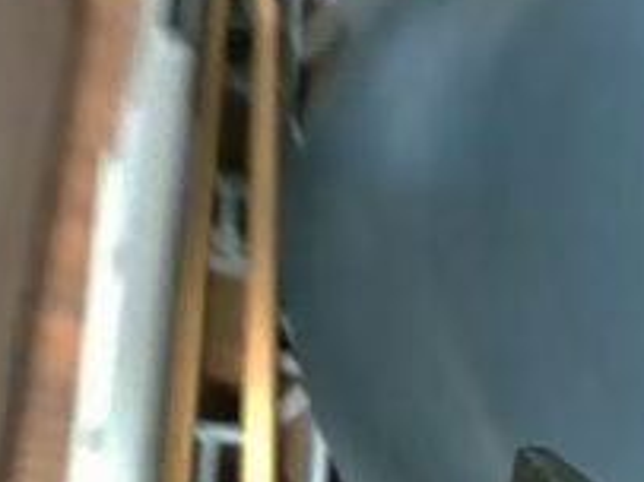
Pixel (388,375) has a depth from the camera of 21.7 cm.
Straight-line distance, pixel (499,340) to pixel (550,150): 4.0 cm.
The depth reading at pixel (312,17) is 30.9 cm.
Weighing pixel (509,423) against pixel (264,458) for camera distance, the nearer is pixel (509,423).
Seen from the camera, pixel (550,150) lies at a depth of 21.3 cm.
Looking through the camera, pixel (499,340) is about 20.8 cm away.
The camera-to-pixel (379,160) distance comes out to 22.1 cm.
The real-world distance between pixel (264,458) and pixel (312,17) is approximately 13.0 cm.
